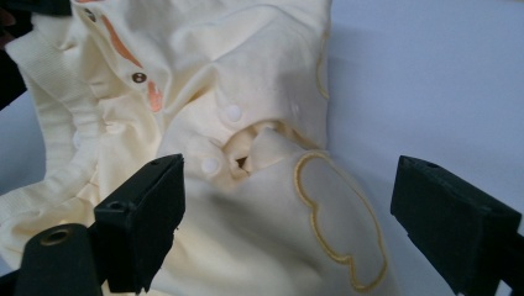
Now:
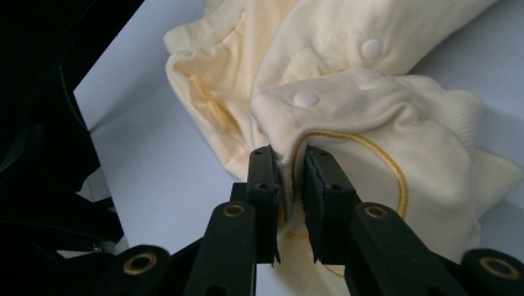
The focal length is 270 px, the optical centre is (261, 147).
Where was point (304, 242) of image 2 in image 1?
out of view
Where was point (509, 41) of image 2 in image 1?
[382, 219]
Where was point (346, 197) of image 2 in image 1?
on the gripper
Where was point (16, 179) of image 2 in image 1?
out of view
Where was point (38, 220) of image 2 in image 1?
out of view
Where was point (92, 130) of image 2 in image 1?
out of view
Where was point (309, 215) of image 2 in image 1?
on the gripper
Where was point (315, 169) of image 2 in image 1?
on the gripper
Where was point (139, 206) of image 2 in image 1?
out of view
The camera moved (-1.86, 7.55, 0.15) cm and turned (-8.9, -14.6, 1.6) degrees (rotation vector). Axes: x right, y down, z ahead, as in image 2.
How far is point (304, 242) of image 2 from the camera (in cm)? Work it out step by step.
Match in image 1: out of view, so can't triangulate
Depth by eye ≈ 10.7 cm
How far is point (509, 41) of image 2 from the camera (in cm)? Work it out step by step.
Match in image 1: (382, 219)
Lens distortion: small
Corrected for the turn = (382, 219) rotated by (8.9, 14.6, -1.6) degrees = (474, 179)
Parallax in y = 179 − 41 = 138 px
Pixels from centre = 179 − 147 = 32 px
Depth = (focal length × move down − pixels from centre × move ahead) ÷ parallax = (270 × 7.55 − 32 × 0.15) ÷ 138 = (2038.5 − 4.8) ÷ 138 = 2033.7 ÷ 138 = 14.7 cm
